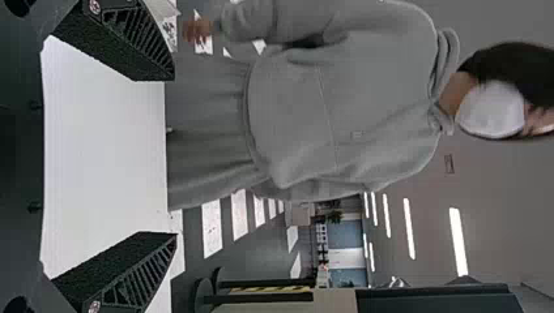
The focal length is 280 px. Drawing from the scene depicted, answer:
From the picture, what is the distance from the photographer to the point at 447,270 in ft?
13.660

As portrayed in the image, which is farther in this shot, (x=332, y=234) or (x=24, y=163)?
(x=332, y=234)

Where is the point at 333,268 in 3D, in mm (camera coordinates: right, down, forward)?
(2446, 5285, 13232)

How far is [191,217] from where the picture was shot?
7.253ft

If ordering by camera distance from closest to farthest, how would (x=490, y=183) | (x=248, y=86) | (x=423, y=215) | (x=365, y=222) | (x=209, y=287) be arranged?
(x=248, y=86) < (x=209, y=287) < (x=490, y=183) < (x=423, y=215) < (x=365, y=222)

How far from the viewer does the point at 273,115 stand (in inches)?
26.35

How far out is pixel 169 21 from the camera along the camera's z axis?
2151 millimetres

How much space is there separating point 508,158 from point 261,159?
2778 mm

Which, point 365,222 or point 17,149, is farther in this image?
point 365,222

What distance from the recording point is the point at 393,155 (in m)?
0.719

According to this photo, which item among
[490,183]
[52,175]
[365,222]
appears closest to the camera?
[52,175]

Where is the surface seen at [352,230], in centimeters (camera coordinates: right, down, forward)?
(331.4, 352.5, 1330.2)

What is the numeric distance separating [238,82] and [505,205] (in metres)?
3.010

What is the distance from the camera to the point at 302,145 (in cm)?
67.2

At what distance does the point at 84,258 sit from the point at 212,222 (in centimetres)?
228.0

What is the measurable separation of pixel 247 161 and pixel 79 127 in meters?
0.374

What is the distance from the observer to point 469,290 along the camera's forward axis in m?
1.342

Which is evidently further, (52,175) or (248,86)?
(248,86)

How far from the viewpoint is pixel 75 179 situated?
15.07 inches

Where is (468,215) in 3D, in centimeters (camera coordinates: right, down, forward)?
(223.5, 72.6, 336.6)

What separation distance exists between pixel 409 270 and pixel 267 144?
22.220 feet

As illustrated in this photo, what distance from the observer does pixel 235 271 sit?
3048mm

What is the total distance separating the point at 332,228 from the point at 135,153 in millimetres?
13751
